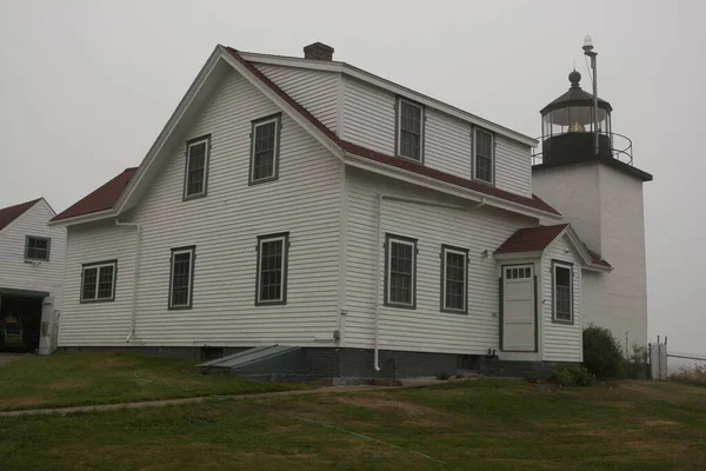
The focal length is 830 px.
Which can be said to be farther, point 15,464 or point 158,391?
point 158,391

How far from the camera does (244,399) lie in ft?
46.8

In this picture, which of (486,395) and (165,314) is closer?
(486,395)

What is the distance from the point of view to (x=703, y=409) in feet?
61.2

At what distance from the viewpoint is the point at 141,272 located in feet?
80.2

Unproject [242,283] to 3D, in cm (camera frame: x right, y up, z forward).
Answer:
(-275, -119, 2080)

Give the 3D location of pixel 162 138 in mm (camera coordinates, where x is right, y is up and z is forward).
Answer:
(-5337, 2726, 23406)

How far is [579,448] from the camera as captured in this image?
12.2m

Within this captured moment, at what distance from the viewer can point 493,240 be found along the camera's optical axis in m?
22.9

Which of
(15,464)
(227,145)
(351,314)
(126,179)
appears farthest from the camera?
(126,179)

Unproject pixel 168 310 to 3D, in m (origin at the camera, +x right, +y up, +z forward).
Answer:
(-5.11, -2.07, 23.12)

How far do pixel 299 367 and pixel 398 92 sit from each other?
7.27m

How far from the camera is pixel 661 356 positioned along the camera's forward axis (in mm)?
29156

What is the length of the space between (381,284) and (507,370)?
5131 millimetres

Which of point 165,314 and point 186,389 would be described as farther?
point 165,314

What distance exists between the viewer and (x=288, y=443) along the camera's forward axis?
436 inches

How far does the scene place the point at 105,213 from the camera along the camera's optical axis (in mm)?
25594

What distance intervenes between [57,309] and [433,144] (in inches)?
663

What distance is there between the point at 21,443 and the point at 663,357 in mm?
24054

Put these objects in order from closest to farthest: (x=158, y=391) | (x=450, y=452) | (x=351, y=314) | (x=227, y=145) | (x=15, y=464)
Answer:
(x=15, y=464), (x=450, y=452), (x=158, y=391), (x=351, y=314), (x=227, y=145)

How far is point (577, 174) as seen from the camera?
29.1 metres

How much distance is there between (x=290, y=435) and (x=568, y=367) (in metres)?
11.7

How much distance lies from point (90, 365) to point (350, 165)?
8692 mm
